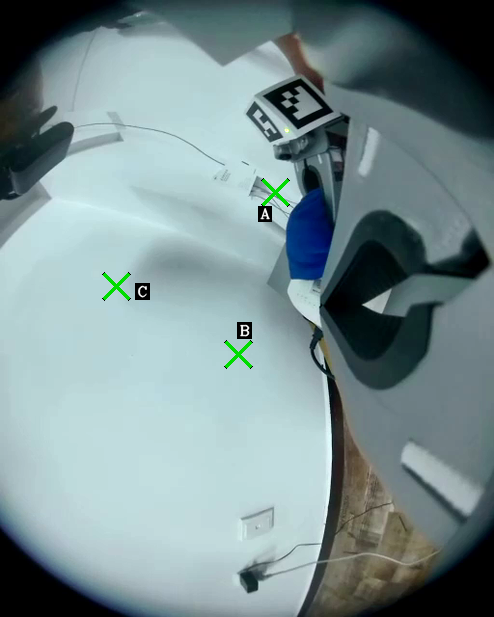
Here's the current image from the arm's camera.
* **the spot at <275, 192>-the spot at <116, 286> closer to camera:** The spot at <116, 286>
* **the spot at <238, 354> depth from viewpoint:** 353 mm
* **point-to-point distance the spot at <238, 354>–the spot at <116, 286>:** 344 mm
